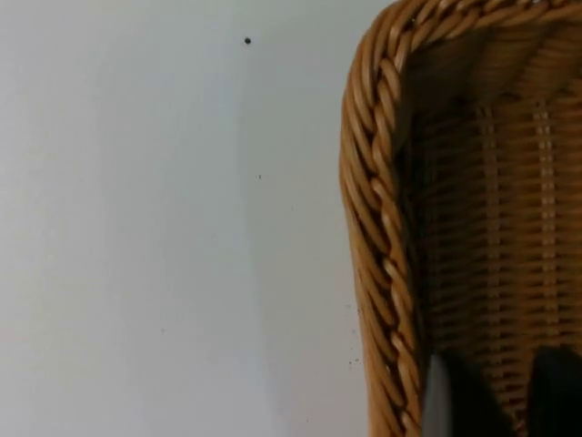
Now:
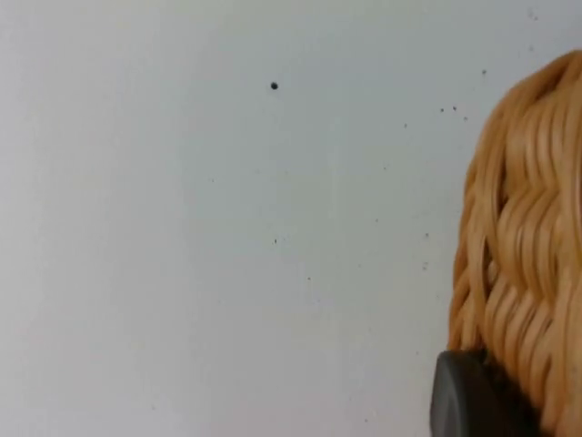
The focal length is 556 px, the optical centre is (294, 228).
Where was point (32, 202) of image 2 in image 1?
[34, 151]
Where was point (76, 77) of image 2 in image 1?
[62, 35]
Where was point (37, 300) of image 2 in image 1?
[48, 239]
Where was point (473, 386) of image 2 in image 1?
on the gripper
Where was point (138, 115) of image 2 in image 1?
[120, 64]
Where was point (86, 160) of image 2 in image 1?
[78, 110]
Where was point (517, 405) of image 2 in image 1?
on the gripper
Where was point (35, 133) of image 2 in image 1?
[31, 88]
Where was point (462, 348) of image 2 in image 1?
on the gripper
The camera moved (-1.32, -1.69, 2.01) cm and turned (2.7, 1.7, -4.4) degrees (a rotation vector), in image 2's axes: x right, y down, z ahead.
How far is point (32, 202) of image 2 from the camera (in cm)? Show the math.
Match in image 1: (34, 151)
Lens distortion: small
Corrected for the turn = (34, 151) rotated by (-2.7, -1.7, 4.4) degrees = (21, 156)
Disparity in y = 156 - 202 = -46 px
Pixels from centre = 156 - 228 = -72 px
Depth = (focal length * move down - pixels from centre * move ahead) / disparity = (556 * (-1.69) - (-72) * 2.01) / (-46) = (-939.64 - (-144.72)) / (-46) = -794.92 / (-46) = 17.3 cm
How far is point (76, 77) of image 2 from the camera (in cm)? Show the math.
Match in image 1: (62, 35)
Lens distortion: small
Corrected for the turn = (62, 35) rotated by (-2.7, -1.7, 4.4) degrees = (61, 44)
Disparity in y = 44 - 77 = -33 px
Pixels from centre = 44 - 228 = -184 px
Depth = (focal length * move down - pixels from centre * move ahead) / disparity = (556 * (-1.69) - (-184) * 2.01) / (-33) = (-939.64 - (-369.84)) / (-33) = -569.8 / (-33) = 17.3 cm
